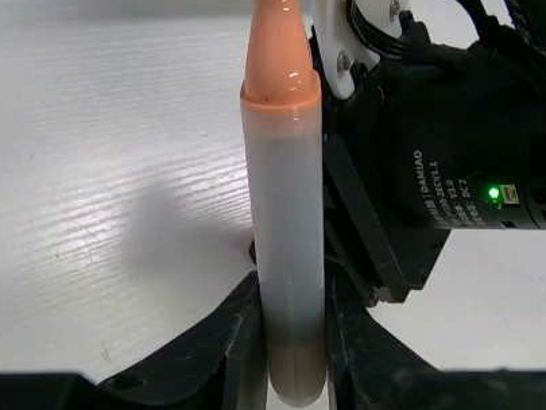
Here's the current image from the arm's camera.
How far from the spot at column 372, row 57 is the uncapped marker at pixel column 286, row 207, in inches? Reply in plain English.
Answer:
About 3.5 in, straight-line.
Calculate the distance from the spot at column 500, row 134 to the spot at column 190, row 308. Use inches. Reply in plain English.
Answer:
I get 6.3 in.
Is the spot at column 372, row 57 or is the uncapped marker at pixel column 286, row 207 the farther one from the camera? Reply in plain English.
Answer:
I'd go with the spot at column 372, row 57.
